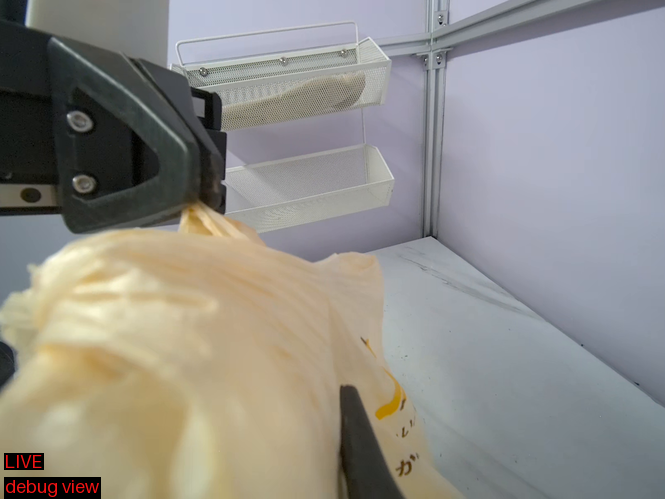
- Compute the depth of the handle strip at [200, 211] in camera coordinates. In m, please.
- about 0.079 m
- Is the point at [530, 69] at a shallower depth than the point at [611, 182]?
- no
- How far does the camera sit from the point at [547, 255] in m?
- about 0.426 m
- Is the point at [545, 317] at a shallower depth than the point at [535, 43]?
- no
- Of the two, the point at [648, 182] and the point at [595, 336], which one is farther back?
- the point at [595, 336]
